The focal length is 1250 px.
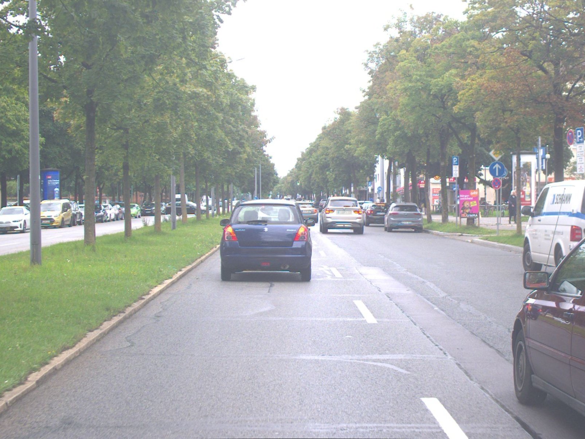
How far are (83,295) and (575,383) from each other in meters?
10.3

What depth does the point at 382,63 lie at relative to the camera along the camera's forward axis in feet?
255

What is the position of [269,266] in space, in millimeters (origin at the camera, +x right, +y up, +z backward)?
(-403, -809, -21804)

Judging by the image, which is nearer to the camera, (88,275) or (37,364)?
(37,364)

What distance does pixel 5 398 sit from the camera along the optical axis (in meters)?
8.81

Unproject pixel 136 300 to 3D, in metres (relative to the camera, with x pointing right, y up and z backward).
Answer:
(-2.05, -1.06, -16.56)

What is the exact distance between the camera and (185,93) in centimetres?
2980

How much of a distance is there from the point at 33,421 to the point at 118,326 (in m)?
5.64

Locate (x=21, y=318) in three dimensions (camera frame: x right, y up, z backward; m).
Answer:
(-2.93, -1.07, -13.54)

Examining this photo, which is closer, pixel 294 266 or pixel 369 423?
pixel 369 423

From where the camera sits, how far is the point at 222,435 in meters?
8.11

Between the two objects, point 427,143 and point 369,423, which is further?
point 427,143

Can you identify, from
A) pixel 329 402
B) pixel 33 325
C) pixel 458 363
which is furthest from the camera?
pixel 33 325

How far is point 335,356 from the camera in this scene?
1224 centimetres

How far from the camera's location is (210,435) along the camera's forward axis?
26.5 feet

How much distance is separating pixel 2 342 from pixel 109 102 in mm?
16449

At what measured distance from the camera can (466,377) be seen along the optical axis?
1083 centimetres

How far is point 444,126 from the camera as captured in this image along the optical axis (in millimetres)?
62415

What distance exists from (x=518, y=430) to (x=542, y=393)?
1.71 ft

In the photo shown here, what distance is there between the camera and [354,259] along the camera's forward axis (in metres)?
31.4

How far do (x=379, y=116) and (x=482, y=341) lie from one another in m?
61.7

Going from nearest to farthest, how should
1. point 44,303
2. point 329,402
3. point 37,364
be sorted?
point 329,402 < point 37,364 < point 44,303

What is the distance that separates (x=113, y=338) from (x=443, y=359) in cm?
354
